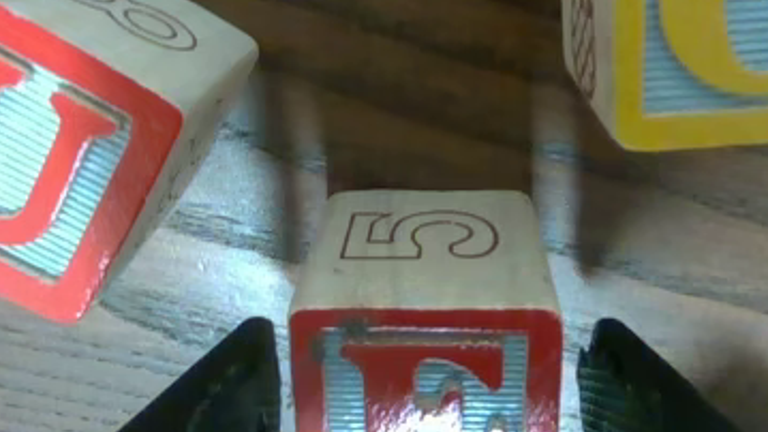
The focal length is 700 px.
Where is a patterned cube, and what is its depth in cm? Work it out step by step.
Position in the image: (426, 319)
Opposite edges: (292, 344), (561, 344)
Size in the image = 561 - 292 = 269 px
Physical size ~ 2.9 cm
Distance = focal length * physical size / size in the image = 700 * 2.9 / 269 = 7.5 cm
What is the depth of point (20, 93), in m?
0.067
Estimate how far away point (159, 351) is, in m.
0.114
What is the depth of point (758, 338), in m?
0.109
